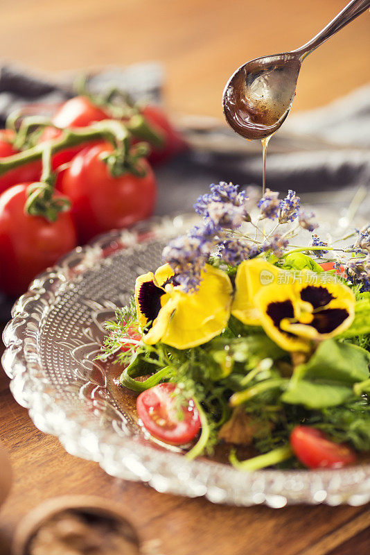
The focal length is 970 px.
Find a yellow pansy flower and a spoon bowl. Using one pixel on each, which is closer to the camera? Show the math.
Yellow pansy flower: pixel (291, 305), depth ~ 35.6 cm
Spoon bowl: pixel (261, 95), depth ~ 41.4 cm
Comparison: 35.6 < 41.4
Answer: yellow pansy flower
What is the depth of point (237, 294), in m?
0.36
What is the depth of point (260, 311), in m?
0.34
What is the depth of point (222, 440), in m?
0.35
